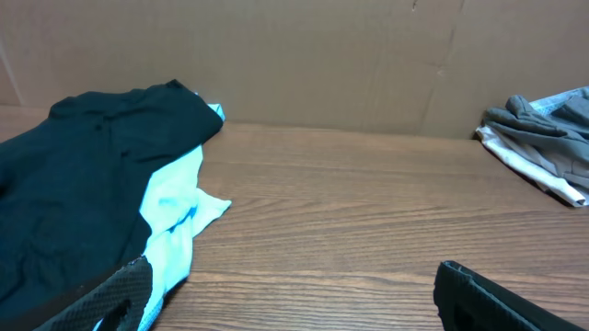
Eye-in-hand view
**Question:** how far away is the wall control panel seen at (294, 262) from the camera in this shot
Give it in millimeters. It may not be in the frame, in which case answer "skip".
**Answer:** skip

**Question:** Point to the brown cardboard wall, then give the depth in millimeters. It may not be in the frame, in which case answer "skip".
**Answer:** (304, 55), 560 mm

